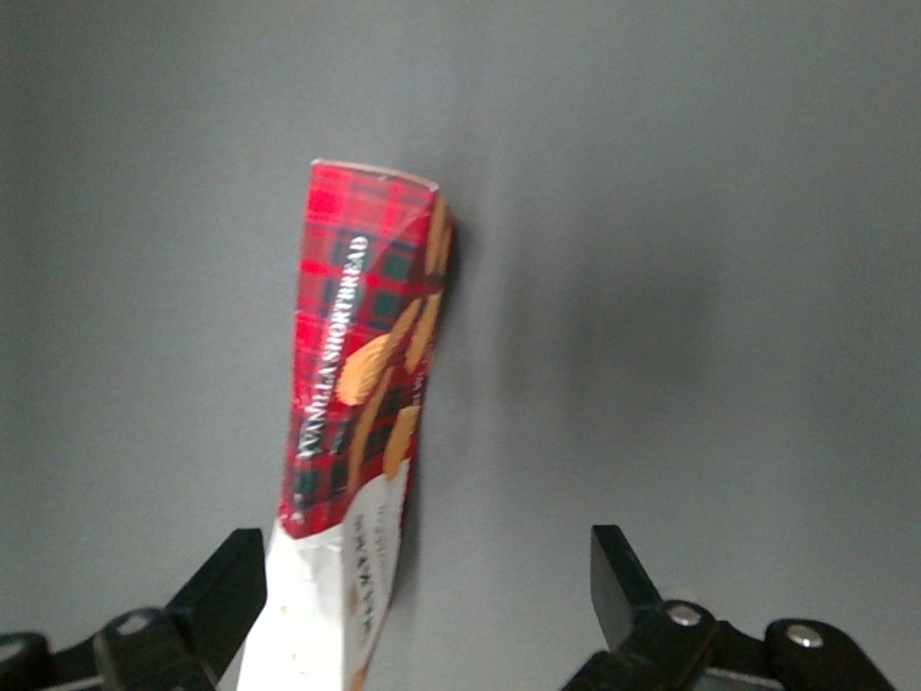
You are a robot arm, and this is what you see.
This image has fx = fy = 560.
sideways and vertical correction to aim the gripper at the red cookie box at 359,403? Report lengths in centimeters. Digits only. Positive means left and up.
(2.4, 3.0)
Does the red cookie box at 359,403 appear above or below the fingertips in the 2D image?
above
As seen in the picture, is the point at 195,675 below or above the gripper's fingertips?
below
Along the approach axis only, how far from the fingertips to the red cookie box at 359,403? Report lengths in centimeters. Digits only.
3.2
